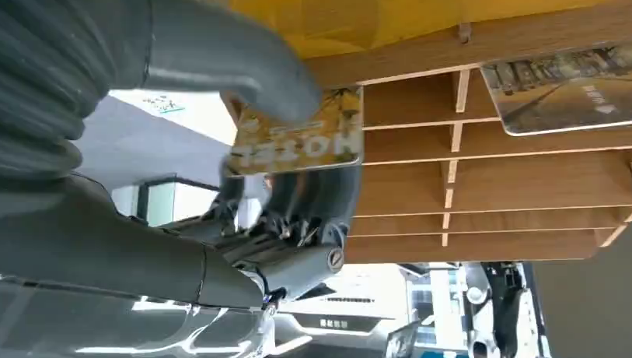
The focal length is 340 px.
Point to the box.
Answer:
(528, 177)

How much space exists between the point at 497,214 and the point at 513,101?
13.9cm

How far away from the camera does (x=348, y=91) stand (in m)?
0.14

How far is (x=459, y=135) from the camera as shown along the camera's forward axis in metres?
0.16

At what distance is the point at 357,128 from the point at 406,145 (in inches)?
2.20

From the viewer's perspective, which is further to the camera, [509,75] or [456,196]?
[456,196]

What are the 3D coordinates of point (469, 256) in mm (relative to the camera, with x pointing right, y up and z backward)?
(112, -57, -246)

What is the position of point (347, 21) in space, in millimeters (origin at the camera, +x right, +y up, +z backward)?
(13, 65, -139)

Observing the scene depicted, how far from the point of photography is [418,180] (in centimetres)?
21.7

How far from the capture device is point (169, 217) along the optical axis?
324.0cm

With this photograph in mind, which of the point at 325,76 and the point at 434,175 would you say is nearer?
the point at 325,76

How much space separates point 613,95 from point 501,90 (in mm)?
31

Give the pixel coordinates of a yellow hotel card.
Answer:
(297, 139)

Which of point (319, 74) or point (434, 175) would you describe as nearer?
point (319, 74)

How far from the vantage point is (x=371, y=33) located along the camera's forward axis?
13.8 cm

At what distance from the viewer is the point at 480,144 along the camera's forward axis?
16.8cm

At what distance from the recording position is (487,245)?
0.796 ft

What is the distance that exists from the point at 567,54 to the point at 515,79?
0.073 ft

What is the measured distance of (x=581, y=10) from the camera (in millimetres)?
121
